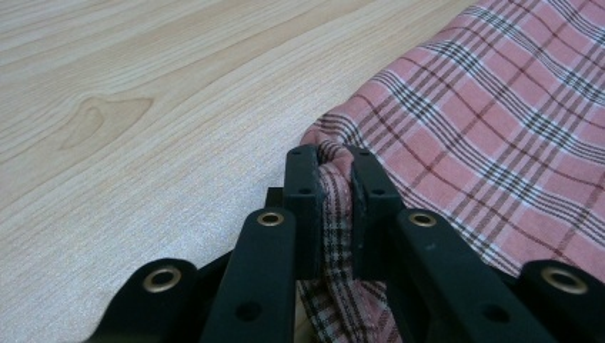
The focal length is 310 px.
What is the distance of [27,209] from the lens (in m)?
0.10

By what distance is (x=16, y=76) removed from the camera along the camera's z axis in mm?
134

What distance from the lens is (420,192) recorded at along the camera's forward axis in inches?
3.91

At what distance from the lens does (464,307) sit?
0.05 m

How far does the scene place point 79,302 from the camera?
9.2 centimetres

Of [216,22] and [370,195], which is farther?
[216,22]

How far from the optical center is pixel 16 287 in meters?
0.09

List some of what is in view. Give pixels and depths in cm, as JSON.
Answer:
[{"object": "plaid shirt", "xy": [500, 129], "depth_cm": 11.2}]

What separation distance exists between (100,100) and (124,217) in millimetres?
57

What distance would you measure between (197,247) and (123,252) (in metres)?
0.02

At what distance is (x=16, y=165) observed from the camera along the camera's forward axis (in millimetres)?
113

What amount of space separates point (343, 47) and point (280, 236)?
11.9 cm

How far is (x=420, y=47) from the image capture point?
12.7 centimetres

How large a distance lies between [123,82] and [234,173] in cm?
7.0

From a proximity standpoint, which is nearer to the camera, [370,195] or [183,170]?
[370,195]

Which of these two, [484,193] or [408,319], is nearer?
[408,319]

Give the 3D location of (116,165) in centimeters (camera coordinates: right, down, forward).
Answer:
(-7.0, -0.3, 11.5)

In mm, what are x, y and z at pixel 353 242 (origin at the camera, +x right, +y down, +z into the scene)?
(13, 19, 82)
